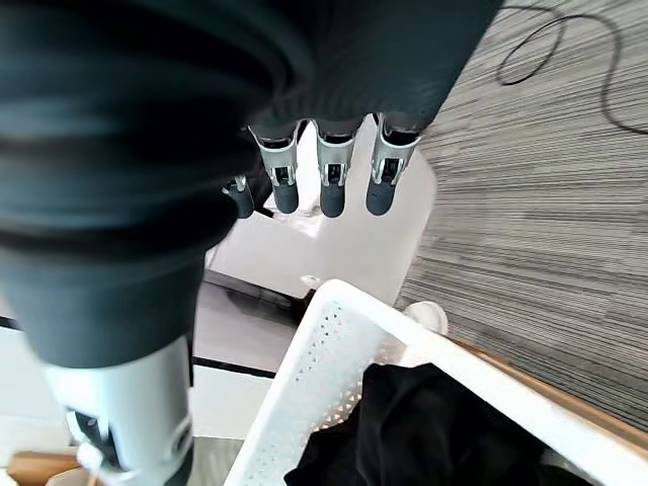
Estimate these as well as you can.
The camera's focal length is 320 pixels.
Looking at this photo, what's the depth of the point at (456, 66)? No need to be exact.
The point at (456, 66) sits about 76 millimetres away.
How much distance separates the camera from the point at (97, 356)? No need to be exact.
Somewhere near 61 millimetres.
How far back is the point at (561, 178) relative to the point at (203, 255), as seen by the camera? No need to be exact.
576 millimetres behind.
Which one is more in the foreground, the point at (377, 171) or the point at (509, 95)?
That would be the point at (377, 171).
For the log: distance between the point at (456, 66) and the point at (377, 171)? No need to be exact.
Looks like 78 millimetres.
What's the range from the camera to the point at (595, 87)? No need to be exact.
Roughly 636 millimetres.
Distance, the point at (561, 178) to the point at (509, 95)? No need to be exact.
303 millimetres
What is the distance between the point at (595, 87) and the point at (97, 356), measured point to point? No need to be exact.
Just about 919 millimetres.
